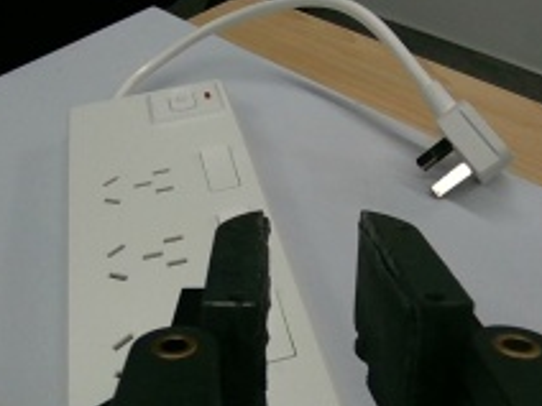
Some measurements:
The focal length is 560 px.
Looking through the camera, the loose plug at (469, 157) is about 24.7 cm away.
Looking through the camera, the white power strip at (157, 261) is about 21.5 cm away.
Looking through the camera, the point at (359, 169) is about 28.5 cm away.
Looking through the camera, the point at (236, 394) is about 7.7 cm away.
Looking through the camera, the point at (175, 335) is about 7.2 cm away.
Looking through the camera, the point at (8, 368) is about 21.2 cm away.
